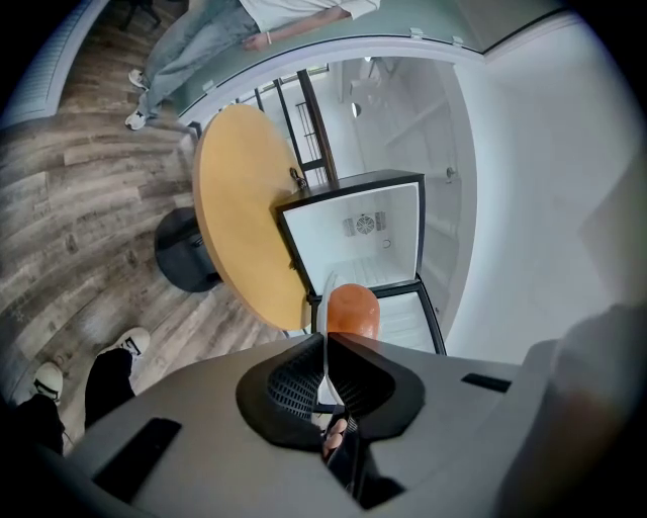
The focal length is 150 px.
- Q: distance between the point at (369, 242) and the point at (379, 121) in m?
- about 3.63m
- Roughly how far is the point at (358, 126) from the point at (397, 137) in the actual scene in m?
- about 0.93m
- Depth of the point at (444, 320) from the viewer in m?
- about 1.82m
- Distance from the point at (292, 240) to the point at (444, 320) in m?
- about 2.50m
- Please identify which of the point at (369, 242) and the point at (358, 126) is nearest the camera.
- the point at (369, 242)
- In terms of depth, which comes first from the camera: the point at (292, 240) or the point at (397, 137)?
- the point at (292, 240)
